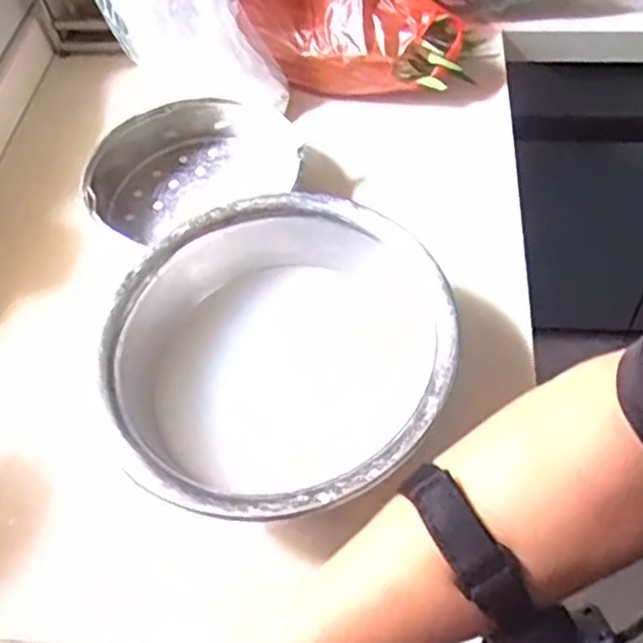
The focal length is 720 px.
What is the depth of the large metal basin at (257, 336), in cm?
59.0
